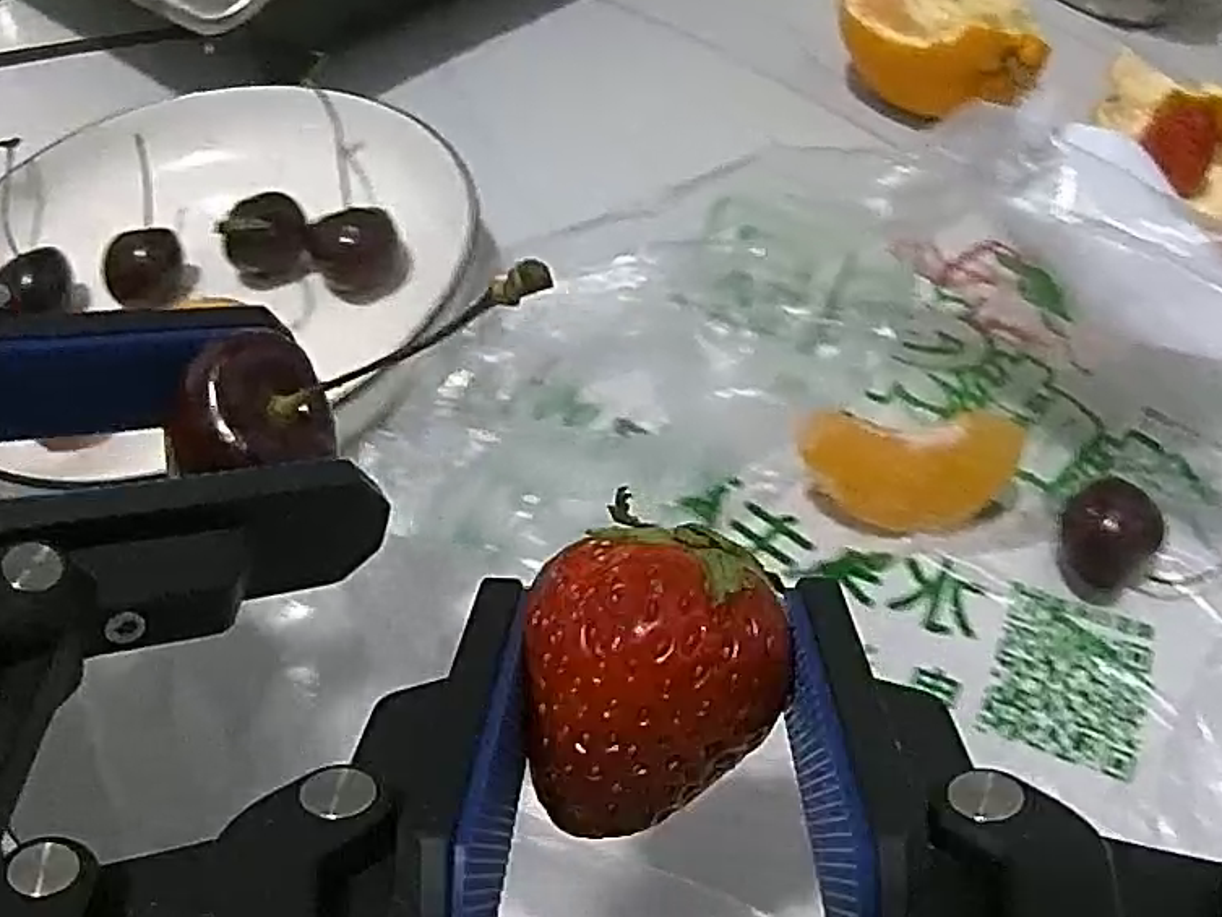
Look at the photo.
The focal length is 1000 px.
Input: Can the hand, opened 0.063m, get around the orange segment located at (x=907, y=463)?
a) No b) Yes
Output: b
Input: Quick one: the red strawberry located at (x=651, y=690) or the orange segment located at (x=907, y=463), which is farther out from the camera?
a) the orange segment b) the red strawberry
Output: a
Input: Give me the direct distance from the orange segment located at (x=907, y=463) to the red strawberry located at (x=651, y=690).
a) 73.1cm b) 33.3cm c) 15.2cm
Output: c
